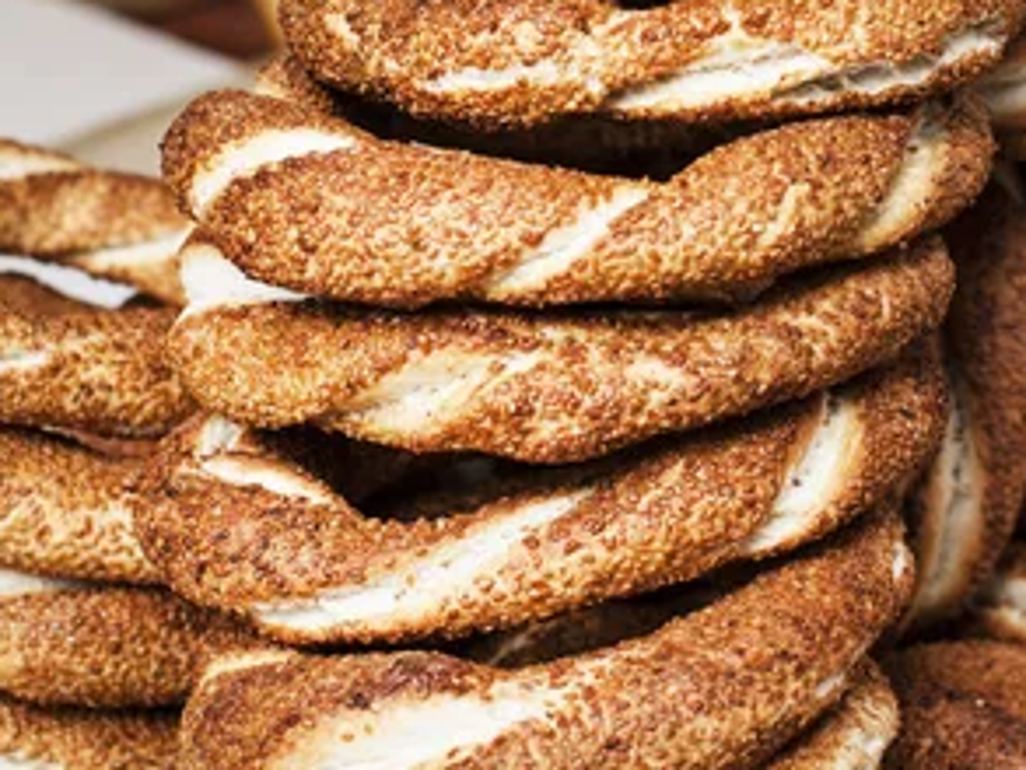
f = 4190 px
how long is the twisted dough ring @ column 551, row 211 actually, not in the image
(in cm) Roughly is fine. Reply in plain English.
Roughly 14 cm at its longest.
